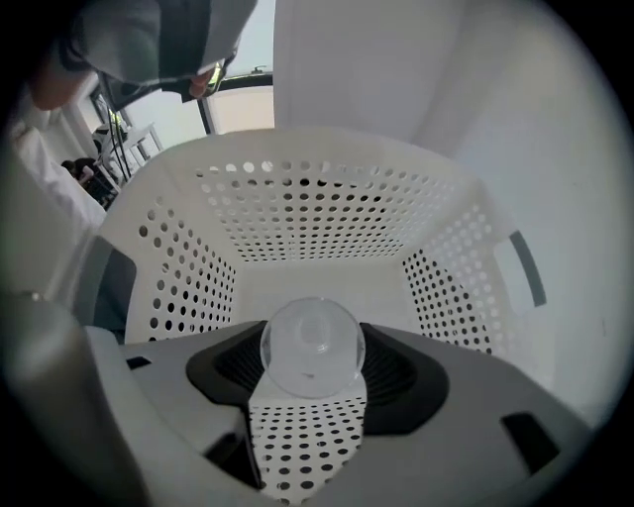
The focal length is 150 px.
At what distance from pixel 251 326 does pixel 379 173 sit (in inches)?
6.29

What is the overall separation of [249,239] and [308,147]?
0.139 m

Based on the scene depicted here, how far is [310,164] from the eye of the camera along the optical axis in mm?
115

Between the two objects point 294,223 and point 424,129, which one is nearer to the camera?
point 294,223

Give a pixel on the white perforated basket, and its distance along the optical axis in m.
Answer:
(327, 207), 0.158 m

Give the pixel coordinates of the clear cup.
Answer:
(312, 345)

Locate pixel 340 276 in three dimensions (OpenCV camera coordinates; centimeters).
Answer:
(4.1, 4.5, 26.7)

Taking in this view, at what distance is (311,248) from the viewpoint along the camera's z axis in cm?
22.7

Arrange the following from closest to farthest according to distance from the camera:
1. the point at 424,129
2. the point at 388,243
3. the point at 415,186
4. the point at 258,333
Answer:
1. the point at 258,333
2. the point at 415,186
3. the point at 388,243
4. the point at 424,129

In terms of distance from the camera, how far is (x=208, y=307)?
16.0 cm

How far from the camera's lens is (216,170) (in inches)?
4.15

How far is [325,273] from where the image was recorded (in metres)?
0.265

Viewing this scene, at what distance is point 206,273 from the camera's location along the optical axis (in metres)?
0.159

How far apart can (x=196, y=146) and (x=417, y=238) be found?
12.22 inches

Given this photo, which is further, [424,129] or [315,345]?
[424,129]

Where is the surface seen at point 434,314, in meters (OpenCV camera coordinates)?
(0.193, 0.104, 0.200)

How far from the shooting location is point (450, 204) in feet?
0.531

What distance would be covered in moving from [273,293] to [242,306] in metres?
0.059

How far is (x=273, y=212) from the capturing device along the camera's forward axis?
0.511 feet
